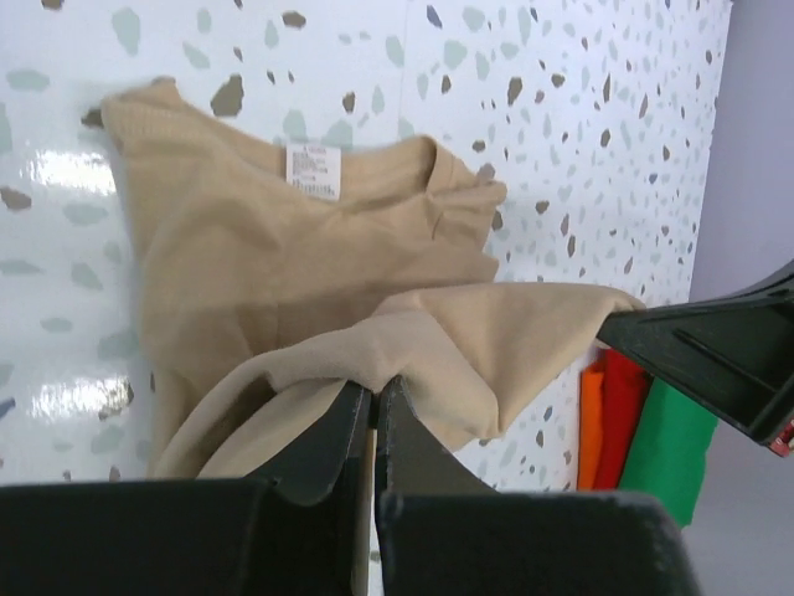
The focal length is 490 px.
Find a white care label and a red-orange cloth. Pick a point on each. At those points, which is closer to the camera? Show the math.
White care label: pixel (313, 164), depth ≈ 27.7 cm
Red-orange cloth: pixel (627, 384), depth ≈ 48.2 cm
Compare the depths: 27.7 < 48.2
Answer: white care label
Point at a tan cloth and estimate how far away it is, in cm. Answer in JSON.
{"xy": [254, 266], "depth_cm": 25.9}
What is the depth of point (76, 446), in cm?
23.0
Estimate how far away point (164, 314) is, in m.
0.23
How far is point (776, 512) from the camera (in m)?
0.62
